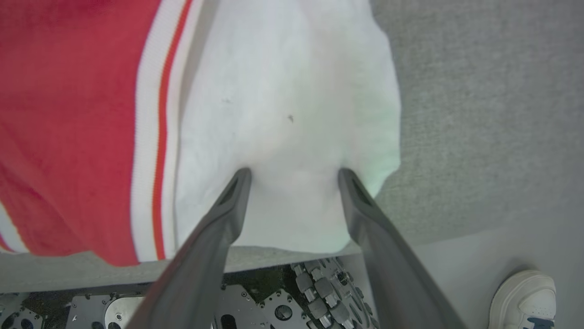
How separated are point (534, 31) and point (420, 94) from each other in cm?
5.3

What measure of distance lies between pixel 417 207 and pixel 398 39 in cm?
8.1

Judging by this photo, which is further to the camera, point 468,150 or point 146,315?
point 468,150

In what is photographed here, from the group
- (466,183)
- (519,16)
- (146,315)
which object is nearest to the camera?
(146,315)

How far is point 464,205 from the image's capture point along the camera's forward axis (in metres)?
0.114

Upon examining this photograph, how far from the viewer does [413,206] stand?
11.5cm

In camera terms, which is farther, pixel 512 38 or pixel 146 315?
pixel 512 38

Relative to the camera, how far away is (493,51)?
9.1 cm

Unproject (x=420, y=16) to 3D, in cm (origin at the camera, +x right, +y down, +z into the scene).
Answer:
(5.2, -5.9, 8.7)

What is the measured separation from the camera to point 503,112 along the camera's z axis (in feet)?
0.320

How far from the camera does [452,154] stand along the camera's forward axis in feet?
0.347

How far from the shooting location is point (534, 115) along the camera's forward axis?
95 millimetres

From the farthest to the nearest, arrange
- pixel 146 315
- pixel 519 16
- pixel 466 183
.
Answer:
pixel 466 183
pixel 519 16
pixel 146 315

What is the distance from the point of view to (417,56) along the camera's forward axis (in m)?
0.092

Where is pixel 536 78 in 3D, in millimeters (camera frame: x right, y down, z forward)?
(109, -37, 92)

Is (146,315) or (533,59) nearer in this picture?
(146,315)

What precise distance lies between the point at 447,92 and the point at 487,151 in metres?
0.037

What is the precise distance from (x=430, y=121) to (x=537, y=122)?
0.160 feet

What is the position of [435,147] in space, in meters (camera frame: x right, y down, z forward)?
(0.069, -0.007, 0.105)

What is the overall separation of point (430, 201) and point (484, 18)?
85 mm

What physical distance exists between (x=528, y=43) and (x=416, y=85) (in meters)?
0.051

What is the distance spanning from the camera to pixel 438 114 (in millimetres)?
100

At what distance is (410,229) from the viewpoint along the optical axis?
0.390ft
